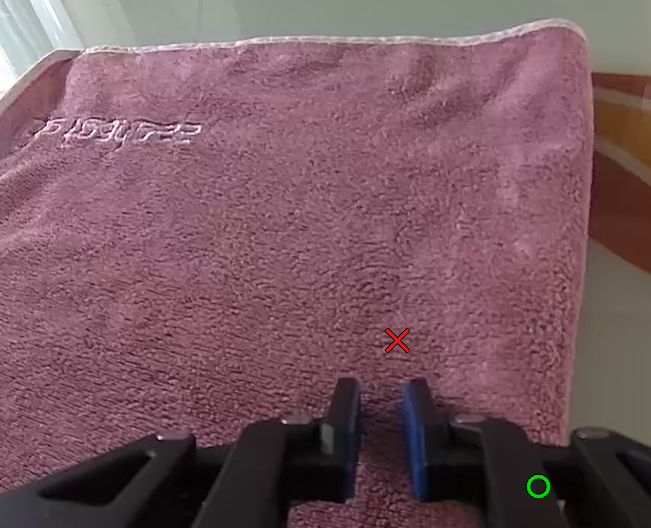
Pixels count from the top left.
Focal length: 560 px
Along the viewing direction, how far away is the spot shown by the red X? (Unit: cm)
18.1

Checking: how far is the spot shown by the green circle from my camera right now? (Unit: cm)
7.1

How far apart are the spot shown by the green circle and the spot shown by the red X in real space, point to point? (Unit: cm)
11.0

